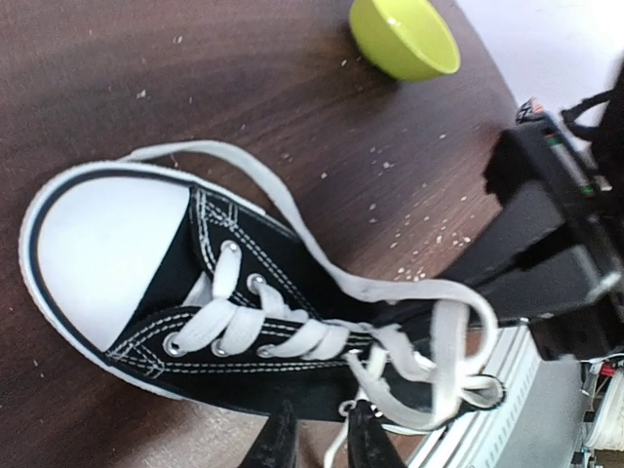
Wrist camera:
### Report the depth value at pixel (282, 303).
roughly 0.124 m

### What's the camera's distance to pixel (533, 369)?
roughly 0.332 m

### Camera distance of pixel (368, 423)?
roughly 0.075 m

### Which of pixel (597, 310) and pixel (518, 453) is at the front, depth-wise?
pixel (597, 310)

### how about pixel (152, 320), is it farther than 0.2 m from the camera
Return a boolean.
false

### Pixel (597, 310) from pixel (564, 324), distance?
roughly 0.019 m

